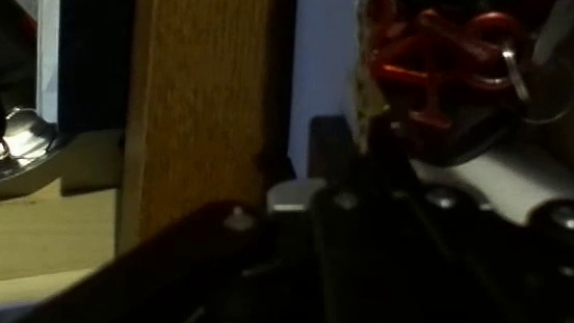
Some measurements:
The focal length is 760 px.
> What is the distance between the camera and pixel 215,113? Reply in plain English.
Close to 211 millimetres.
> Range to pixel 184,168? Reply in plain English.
Its depth is about 215 millimetres.
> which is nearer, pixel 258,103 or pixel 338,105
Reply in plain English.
Pixel 338,105 is the nearer one.
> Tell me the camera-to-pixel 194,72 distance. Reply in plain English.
Roughly 205 millimetres from the viewpoint.
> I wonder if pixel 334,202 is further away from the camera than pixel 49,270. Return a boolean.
false
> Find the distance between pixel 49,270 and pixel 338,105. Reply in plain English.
About 156 millimetres.
